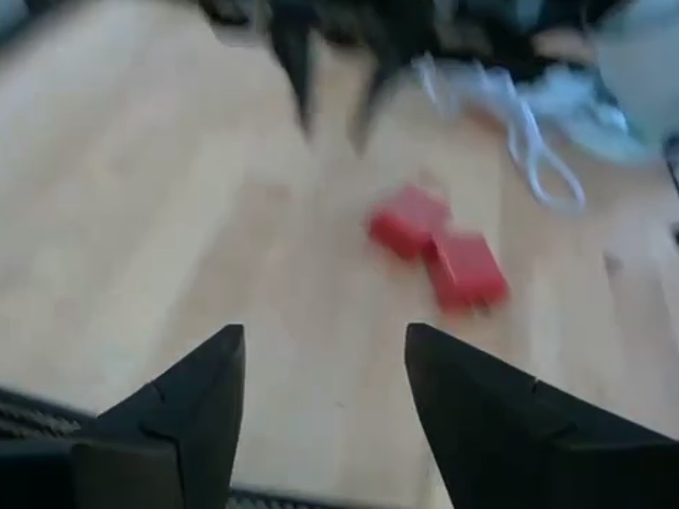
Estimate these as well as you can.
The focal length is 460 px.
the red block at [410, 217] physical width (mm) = 48
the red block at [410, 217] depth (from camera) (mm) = 371
